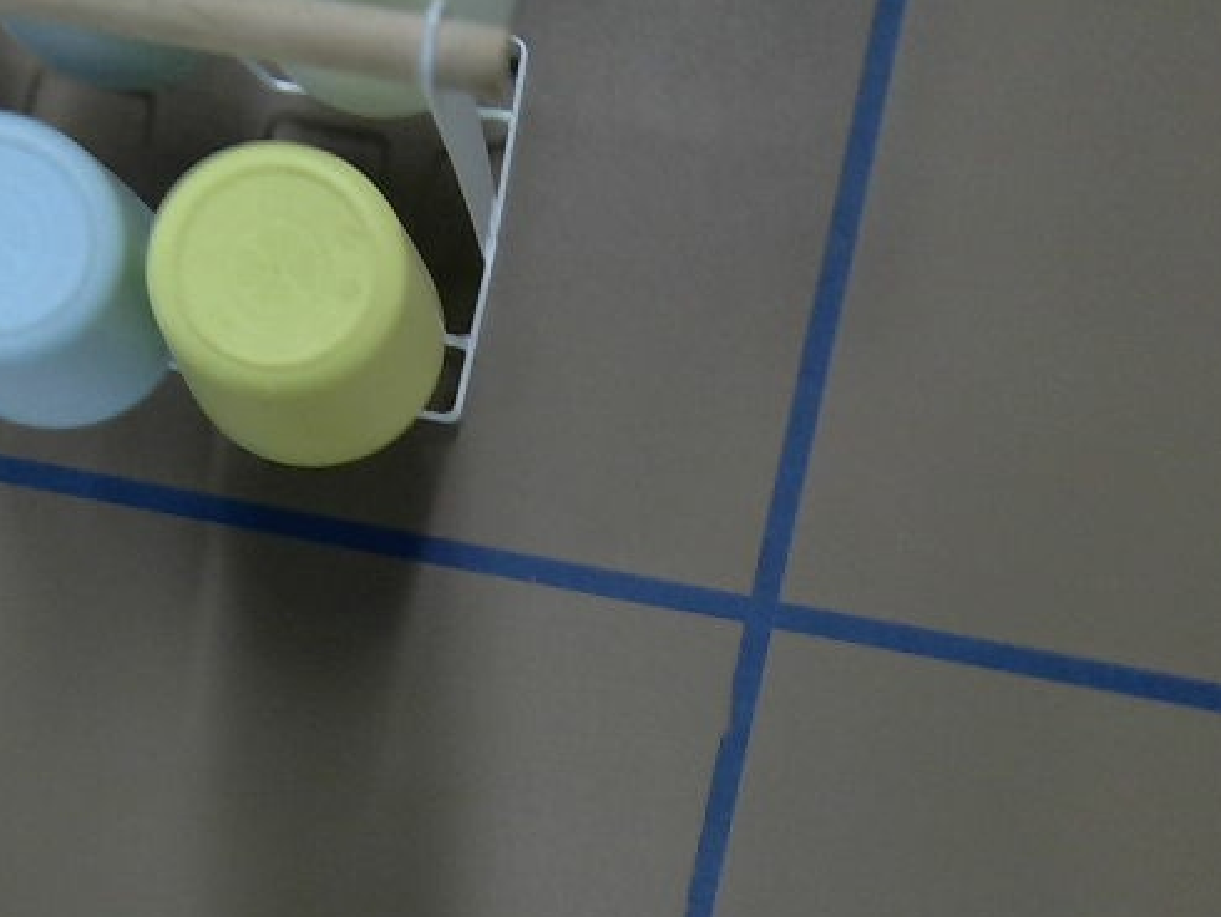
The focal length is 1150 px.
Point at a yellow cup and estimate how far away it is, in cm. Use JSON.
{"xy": [287, 280], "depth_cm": 25.2}
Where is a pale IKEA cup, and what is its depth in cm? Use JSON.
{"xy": [1, 237], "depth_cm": 25.5}
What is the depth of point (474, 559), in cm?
40.9
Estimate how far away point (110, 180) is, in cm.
26.5
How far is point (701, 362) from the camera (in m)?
0.402
